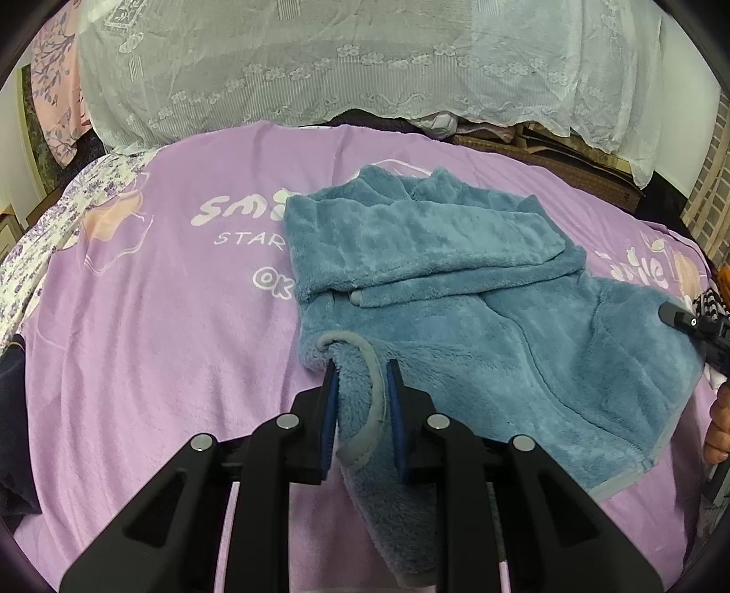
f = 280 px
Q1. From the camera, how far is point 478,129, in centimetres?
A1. Close to 55.2 centimetres.

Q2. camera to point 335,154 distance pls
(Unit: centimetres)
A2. The depth is 42.3 centimetres.

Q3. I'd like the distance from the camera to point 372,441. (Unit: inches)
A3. That's 3.7 inches.

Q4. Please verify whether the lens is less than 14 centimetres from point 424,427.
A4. yes

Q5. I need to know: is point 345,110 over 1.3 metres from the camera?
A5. no

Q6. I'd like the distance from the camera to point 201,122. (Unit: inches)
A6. About 21.5 inches from the camera.

